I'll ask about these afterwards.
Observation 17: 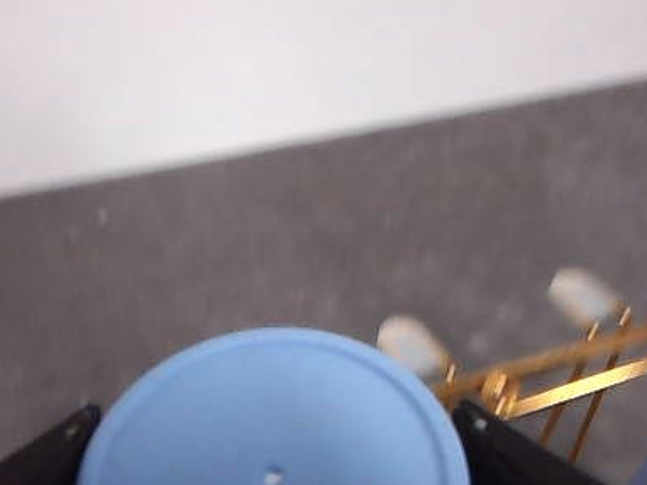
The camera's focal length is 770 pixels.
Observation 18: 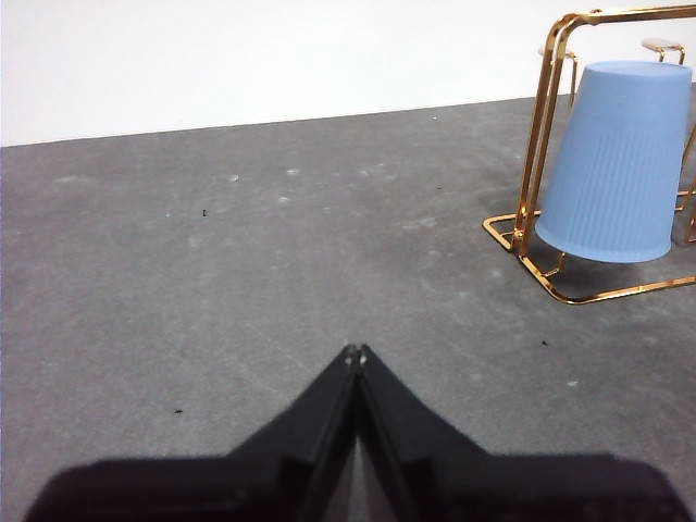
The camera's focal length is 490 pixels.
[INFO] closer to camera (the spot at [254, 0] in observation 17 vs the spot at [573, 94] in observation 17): The spot at [254, 0] in observation 17.
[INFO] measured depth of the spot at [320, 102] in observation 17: 669 mm.
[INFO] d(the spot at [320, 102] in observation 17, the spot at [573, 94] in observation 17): 283 mm.
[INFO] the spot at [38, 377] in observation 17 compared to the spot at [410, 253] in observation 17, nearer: The spot at [38, 377] in observation 17.
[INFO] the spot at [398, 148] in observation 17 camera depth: 697 mm.
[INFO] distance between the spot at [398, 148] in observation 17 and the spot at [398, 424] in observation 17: 602 mm.
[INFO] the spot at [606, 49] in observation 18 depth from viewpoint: 761 mm.
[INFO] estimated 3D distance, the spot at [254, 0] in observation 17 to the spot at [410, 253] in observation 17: 225 mm.
